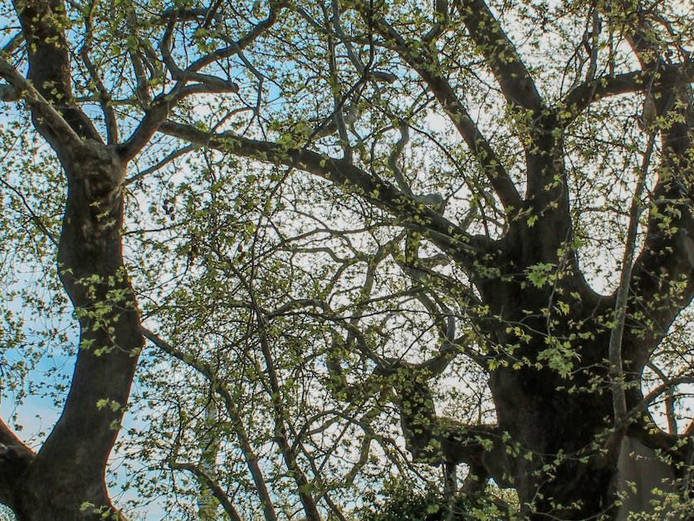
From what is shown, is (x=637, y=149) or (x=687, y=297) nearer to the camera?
(x=637, y=149)

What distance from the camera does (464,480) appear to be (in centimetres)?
961

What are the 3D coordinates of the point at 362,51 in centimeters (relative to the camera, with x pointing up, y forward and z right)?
(221, 839, 16)

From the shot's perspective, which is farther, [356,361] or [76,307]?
[76,307]

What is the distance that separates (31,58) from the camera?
9.12 meters

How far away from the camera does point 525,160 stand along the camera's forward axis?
9.44 meters

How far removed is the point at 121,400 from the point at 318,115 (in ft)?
12.2

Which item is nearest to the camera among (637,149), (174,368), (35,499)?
(637,149)

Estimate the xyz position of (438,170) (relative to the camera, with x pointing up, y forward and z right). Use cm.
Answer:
(110, 973, 113)

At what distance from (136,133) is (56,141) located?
2.73 ft

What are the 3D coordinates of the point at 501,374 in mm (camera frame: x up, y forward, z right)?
(-1276, 8856, 1737)

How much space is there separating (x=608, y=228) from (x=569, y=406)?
2.48 meters

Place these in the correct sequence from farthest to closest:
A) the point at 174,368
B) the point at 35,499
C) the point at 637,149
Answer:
the point at 174,368 > the point at 35,499 > the point at 637,149

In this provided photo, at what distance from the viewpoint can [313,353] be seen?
23.1 feet

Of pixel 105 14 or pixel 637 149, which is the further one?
pixel 105 14

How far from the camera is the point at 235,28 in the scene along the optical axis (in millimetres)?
8591

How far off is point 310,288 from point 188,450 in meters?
2.54

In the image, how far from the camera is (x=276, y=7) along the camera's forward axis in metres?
7.89

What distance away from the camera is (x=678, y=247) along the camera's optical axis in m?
9.02

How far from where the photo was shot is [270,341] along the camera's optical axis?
7606 millimetres

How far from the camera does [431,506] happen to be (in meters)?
6.49

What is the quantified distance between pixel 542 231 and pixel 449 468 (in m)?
3.07

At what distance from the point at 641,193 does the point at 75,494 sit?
18.5ft
